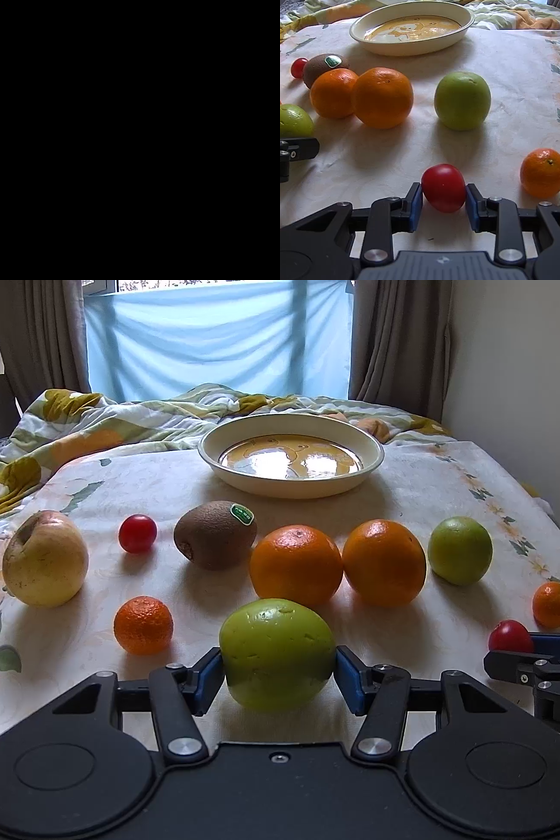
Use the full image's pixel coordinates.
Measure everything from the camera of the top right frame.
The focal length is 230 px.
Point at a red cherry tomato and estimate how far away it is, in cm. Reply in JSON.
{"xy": [444, 187], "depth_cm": 12.7}
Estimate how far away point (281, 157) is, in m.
0.111
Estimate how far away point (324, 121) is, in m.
0.223
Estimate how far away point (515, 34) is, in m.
0.349
